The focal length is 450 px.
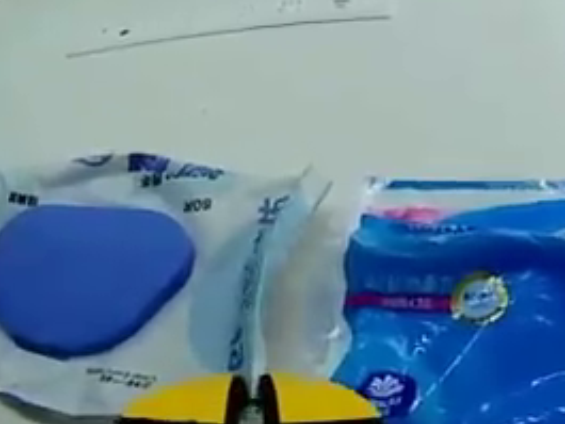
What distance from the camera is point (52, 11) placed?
0.50m

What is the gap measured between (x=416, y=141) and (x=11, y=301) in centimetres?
20.1

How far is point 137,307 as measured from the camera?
160mm

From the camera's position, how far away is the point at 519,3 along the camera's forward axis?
0.28 metres

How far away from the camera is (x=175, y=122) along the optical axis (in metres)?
0.26

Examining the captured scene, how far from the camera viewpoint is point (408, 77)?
24.4 centimetres

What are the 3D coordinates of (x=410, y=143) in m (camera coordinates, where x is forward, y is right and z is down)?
(0.208, 0.062, -0.032)

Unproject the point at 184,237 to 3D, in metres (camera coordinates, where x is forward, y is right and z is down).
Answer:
(0.179, -0.039, 0.011)

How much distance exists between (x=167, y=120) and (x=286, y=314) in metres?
0.15

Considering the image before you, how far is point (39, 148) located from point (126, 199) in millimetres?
118

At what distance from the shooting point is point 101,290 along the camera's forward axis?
0.17 metres

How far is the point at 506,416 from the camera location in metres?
0.11

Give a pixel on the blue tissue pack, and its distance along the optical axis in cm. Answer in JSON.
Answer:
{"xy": [527, 307], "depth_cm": 12.5}

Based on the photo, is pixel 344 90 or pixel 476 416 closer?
pixel 476 416

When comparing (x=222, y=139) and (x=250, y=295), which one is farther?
(x=222, y=139)

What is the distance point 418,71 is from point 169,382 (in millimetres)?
210

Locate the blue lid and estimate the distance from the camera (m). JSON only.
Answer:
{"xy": [94, 280], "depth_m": 0.172}

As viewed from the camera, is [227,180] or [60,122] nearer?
[227,180]

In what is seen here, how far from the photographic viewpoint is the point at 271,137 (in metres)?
0.23
